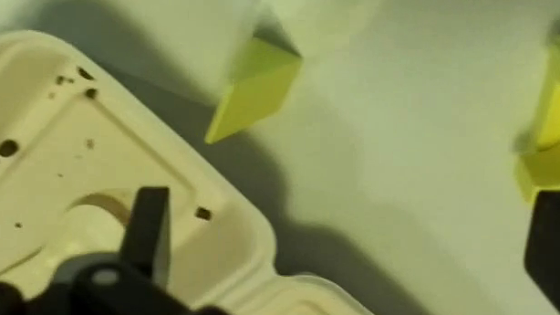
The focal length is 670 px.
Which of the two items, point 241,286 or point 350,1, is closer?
point 350,1

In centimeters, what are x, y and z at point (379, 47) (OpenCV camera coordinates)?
(4.4, -4.9, 30.1)

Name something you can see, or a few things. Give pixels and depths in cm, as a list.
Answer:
- pale spoon (90, 232): 34.4 cm
- yellow wedge (259, 90): 28.3 cm
- open takeaway tray (45, 131): 33.3 cm

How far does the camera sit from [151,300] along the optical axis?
108mm

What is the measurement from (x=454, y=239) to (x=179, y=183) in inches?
5.57

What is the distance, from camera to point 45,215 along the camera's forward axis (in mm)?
354

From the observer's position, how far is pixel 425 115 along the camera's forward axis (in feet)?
1.033

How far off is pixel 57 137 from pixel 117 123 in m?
0.034

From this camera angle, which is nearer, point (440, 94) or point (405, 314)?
point (440, 94)

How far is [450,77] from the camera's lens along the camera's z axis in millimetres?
305

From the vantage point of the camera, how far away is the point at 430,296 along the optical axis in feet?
1.190

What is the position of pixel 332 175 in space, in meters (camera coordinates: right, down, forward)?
(0.025, 0.009, 0.333)

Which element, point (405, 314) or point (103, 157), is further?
point (405, 314)

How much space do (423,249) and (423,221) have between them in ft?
0.057

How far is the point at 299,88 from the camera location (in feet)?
1.028

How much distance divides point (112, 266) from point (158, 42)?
0.672ft

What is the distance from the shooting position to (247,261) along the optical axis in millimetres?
313

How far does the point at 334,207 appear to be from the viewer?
342mm
